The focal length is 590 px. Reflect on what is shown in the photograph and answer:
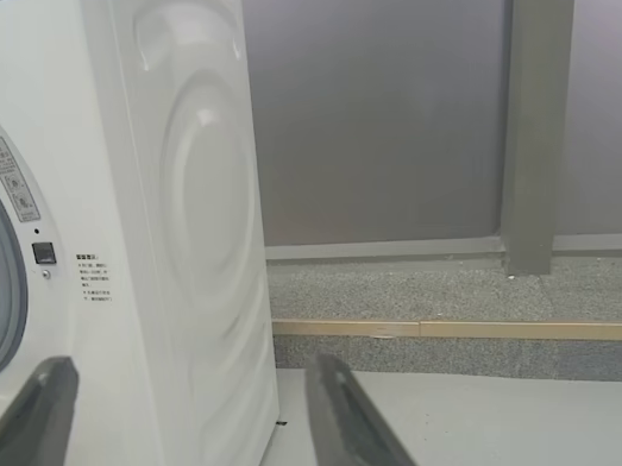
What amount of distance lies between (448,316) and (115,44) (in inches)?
34.62

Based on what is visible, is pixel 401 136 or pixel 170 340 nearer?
pixel 170 340

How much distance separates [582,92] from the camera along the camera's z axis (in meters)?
1.326

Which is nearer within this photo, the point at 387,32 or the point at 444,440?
the point at 444,440

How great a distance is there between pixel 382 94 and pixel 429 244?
35.4 cm

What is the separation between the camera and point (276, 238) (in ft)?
4.814

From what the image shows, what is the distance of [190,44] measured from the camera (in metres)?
0.645

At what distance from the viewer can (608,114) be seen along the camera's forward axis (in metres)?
1.335

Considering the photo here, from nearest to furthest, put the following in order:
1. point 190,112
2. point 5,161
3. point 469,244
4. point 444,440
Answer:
point 5,161, point 190,112, point 444,440, point 469,244

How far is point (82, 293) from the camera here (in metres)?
0.520

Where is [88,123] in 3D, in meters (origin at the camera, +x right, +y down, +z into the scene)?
(-0.184, -0.092, 0.469)

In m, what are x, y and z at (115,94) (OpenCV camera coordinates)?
(-0.167, -0.120, 0.491)

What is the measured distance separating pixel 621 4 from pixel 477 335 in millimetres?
693

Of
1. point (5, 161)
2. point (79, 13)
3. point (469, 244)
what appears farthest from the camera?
point (469, 244)

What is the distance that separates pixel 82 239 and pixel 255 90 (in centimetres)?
92.9

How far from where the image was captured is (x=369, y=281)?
1.355 metres

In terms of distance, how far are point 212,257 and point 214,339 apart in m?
0.103

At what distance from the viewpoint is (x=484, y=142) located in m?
1.363

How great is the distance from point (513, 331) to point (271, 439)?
1.606ft

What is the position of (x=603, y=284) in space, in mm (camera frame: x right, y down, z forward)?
(572, 108, 1284)

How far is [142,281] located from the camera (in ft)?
1.747

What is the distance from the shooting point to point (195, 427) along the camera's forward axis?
64.9 centimetres

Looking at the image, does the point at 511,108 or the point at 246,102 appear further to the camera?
the point at 511,108
